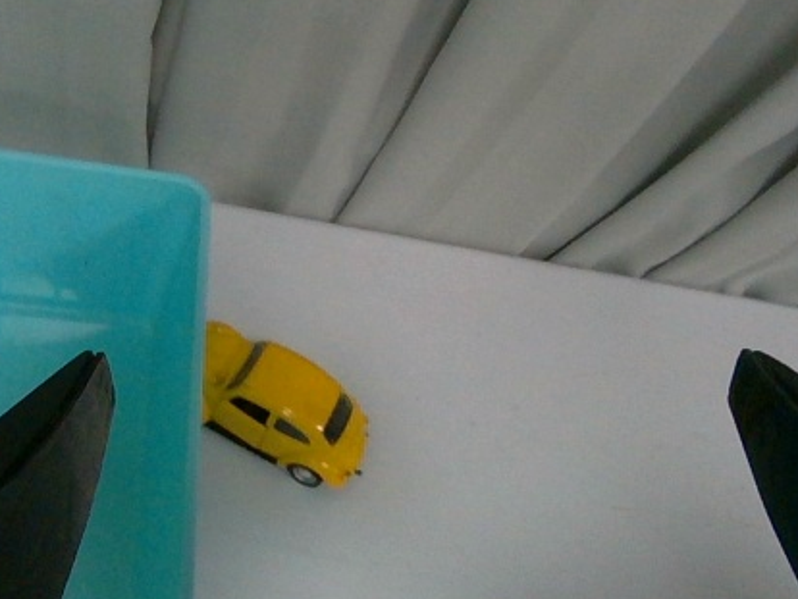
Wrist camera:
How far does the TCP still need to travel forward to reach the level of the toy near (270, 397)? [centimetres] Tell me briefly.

17.4 cm.

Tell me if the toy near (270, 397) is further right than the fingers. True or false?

false

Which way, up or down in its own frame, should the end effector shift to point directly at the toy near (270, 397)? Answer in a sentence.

Shift down.

